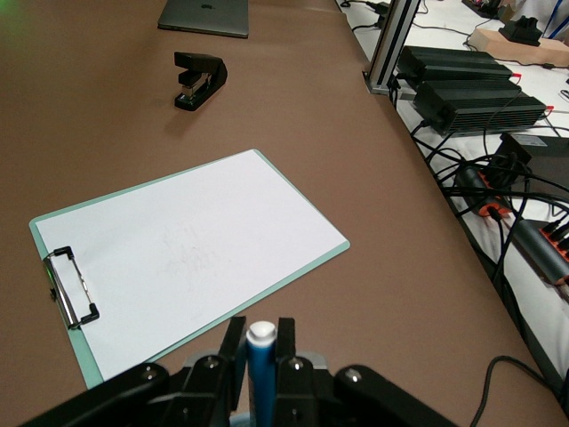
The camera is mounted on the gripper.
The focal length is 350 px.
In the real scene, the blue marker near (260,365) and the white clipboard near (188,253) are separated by 256 millimeters, point to point.
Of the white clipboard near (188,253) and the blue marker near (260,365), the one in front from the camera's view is the blue marker.
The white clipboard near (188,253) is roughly 310 millimeters across.
